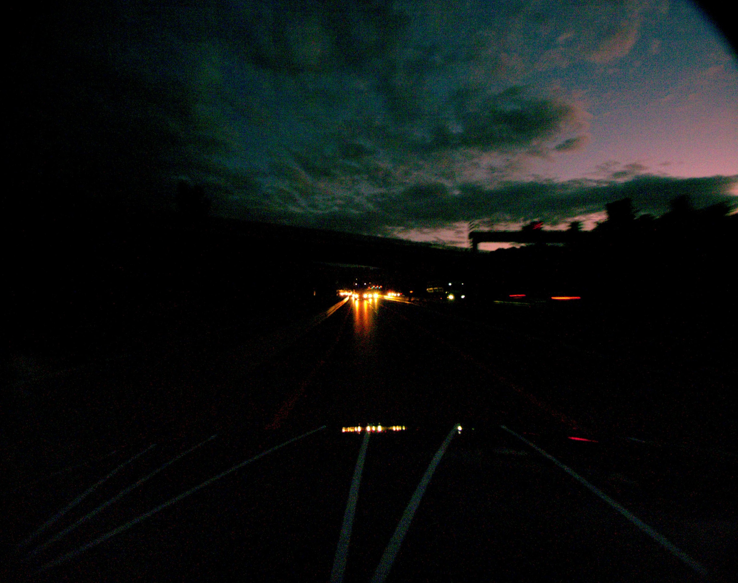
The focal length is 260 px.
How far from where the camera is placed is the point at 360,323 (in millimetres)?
13476

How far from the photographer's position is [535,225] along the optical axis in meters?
23.3

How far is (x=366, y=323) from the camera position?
44.2 feet

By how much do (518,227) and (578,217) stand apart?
5.36m

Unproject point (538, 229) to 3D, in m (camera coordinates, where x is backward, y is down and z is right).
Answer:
(-23.23, -5.83, 15.07)

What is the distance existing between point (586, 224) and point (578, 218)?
1.03 meters

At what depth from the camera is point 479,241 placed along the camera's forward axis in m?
23.5

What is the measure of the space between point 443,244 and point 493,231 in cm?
1413

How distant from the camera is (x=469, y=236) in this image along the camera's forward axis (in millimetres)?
24089

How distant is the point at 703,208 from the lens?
29518 mm

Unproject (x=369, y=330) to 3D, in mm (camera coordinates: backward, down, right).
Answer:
(-11251, 1549, -34)

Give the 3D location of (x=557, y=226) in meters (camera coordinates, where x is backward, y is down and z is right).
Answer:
(-23.58, -6.15, 16.98)

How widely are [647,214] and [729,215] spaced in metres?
20.8

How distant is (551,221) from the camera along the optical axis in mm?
22928

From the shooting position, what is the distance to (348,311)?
22037mm

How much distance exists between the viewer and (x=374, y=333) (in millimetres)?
10311
